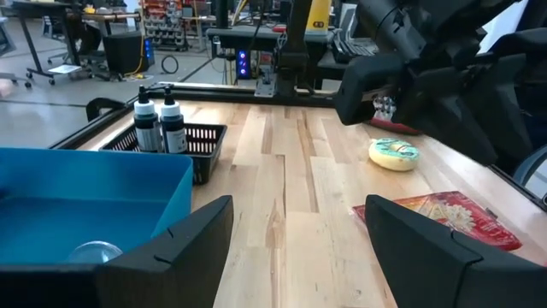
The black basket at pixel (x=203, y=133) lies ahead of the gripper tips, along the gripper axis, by 34.7 cm.
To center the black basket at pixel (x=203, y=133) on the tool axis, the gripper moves 13.1 cm to the left and 6.5 cm down.
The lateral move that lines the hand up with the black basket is 13.1 cm to the left.
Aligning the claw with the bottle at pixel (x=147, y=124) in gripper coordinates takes 20.1 cm to the left and 3.9 cm down.
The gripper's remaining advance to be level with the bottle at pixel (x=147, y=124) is 30.2 cm.
